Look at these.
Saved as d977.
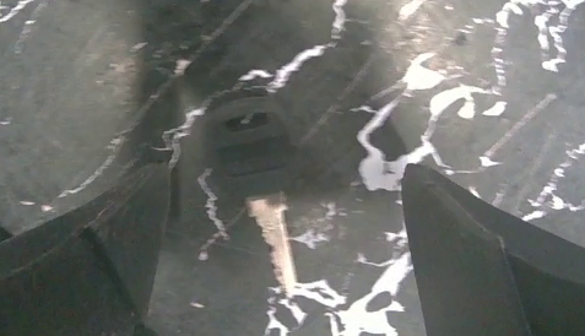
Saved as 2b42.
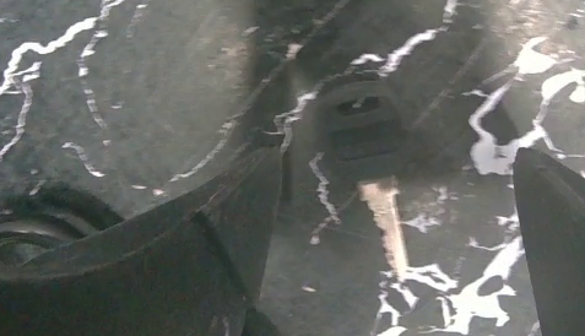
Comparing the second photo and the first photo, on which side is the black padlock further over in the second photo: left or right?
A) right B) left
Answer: A
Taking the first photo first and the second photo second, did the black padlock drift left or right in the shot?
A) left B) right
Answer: B
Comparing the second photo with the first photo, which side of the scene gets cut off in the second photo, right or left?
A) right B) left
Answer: A
